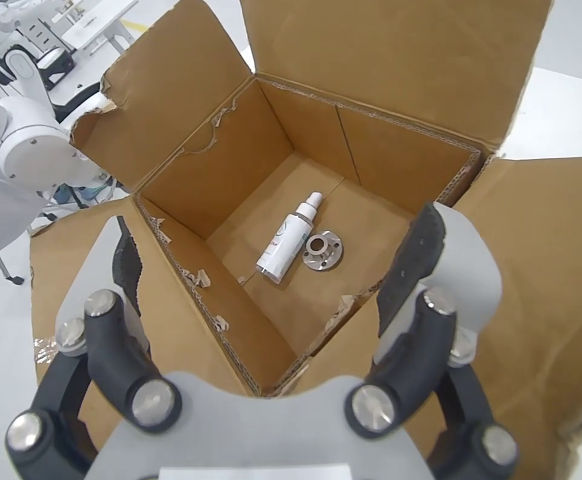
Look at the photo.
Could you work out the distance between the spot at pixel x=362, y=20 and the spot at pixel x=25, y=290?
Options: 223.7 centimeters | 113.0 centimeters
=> 223.7 centimeters
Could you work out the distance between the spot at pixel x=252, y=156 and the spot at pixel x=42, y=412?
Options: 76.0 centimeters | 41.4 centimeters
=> 41.4 centimeters
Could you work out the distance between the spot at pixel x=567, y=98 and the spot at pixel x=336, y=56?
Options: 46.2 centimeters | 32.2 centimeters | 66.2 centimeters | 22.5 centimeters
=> 32.2 centimeters
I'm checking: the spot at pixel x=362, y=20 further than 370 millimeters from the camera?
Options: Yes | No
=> No
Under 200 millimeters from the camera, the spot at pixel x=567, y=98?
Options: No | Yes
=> No
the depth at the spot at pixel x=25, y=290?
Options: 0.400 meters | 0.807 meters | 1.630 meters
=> 1.630 meters
